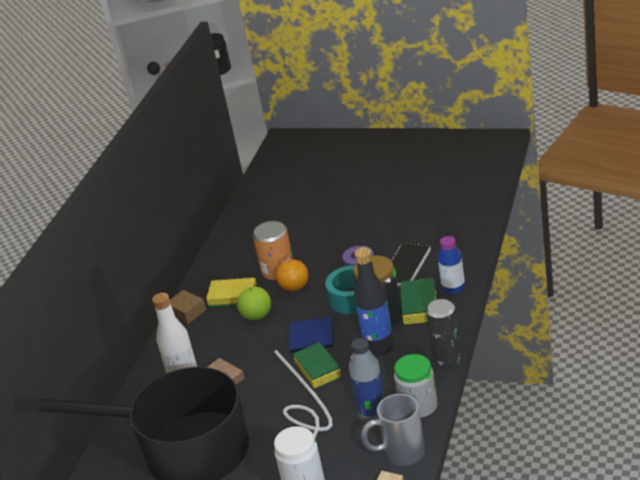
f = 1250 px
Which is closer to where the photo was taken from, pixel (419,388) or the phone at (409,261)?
Pixel (419,388).
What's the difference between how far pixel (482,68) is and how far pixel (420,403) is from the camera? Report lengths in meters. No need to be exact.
0.7 m.
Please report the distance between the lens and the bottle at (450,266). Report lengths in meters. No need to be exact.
2.5 m.
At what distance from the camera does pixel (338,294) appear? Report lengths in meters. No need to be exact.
2.6 m.
